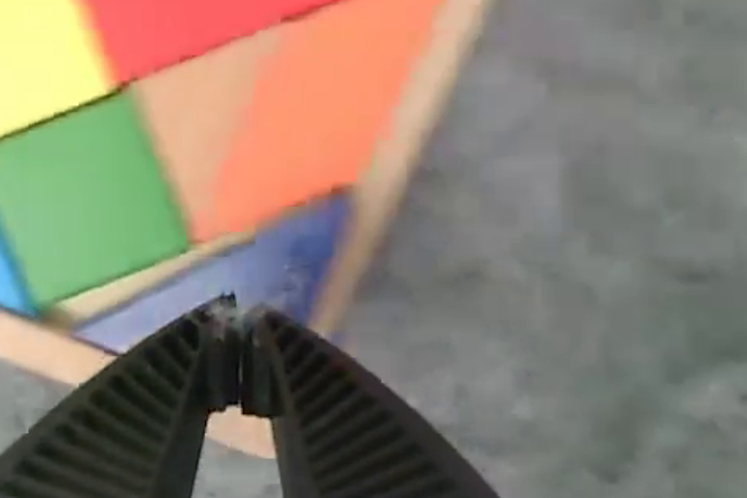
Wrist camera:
<question>Is the green wooden square thinner than 2 cm in width?</question>
<answer>No</answer>
<question>which way must the green wooden square travel sideways to end up centred in the photo?</question>
<answer>right</answer>
